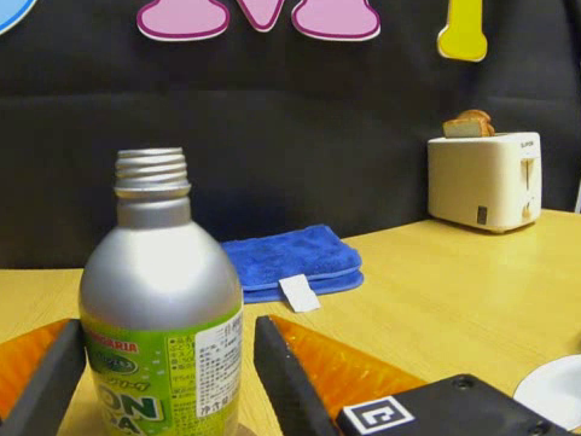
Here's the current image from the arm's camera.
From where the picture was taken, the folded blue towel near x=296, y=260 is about 46.6 cm away.
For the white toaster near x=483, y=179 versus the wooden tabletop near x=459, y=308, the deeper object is the white toaster.
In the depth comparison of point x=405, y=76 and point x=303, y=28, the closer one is point x=303, y=28.
